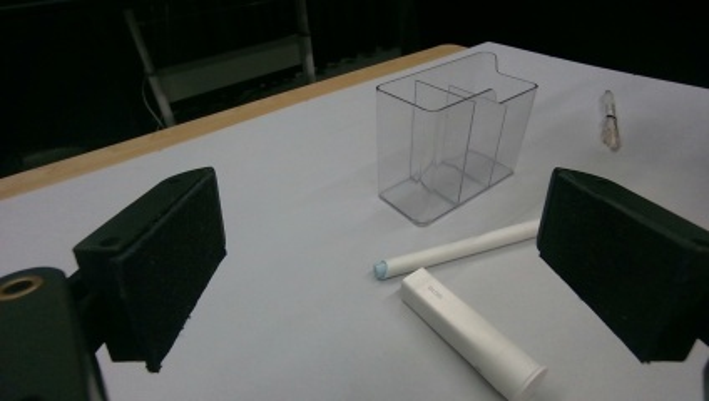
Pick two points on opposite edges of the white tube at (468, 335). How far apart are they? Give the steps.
Real span ≈ 2.2 cm
Edges: (456, 350), (482, 319)
Span in pixels = √((482 - 456)² + (350 - 319)²) = 40 px
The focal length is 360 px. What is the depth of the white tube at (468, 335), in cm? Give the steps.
Depth = focal length · real span / span in pixels = 360 · 2.2 / 40 = 19.8 cm
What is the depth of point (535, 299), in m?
0.24
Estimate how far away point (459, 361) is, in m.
0.21
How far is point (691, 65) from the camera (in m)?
0.58
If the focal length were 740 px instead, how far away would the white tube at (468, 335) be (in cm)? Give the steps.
Depth = focal length · real span / span in pixels = 740 · 2.2 / 40 = 40.7 cm
